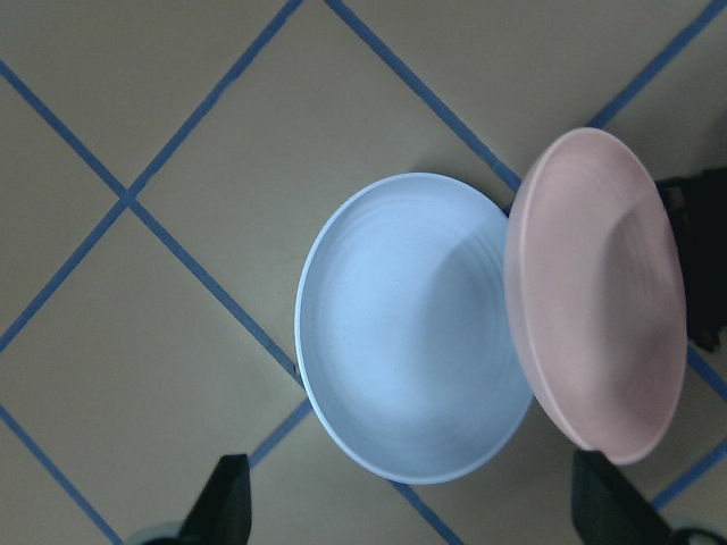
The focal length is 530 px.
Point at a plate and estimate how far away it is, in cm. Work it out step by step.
Location: (417, 388)
Edge pixels: (387, 179), (429, 482)
Span in pixels = sqrt((429 - 387)^2 + (482 - 179)^2) = 306 px
Physical span ≈ 20.7 cm
Distance from the camera = focal length * physical span / span in pixels = 530 * 20.7 / 306 = 35.9 cm
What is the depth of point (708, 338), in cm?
37.5
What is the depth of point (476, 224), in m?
0.38
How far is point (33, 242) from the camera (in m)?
0.47
